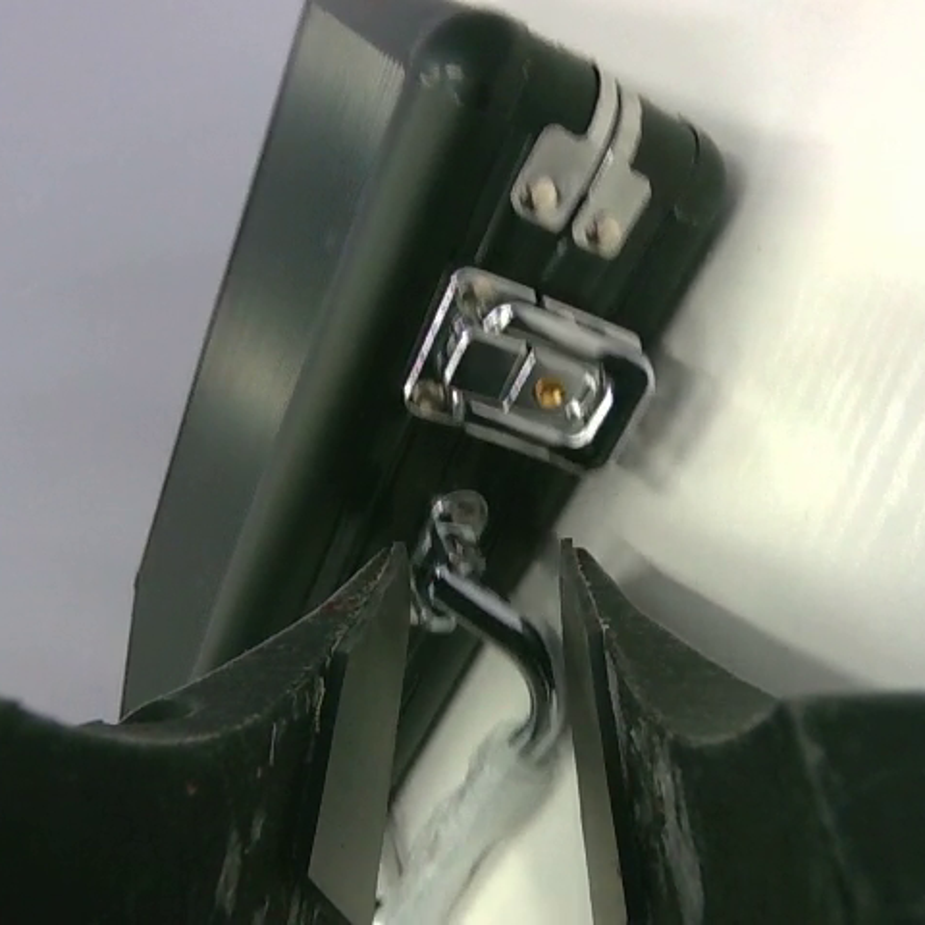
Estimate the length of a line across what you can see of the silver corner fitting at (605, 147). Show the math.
Physical size ~ 2.5 cm
Opposite edges: (558, 232), (635, 94)
Size in the image = sqrt((635 - 558)**2 + (232 - 94)**2) = 158 px
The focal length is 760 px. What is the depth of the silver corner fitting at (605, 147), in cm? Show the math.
Depth = focal length * physical size / size in the image = 760 * 2.5 / 158 = 12.0 cm
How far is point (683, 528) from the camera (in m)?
0.14
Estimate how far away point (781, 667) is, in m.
0.11
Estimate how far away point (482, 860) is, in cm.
17.0
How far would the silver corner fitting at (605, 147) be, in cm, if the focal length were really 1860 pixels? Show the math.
Depth = focal length * physical size / size in the image = 1860 * 2.5 / 158 = 29.4 cm
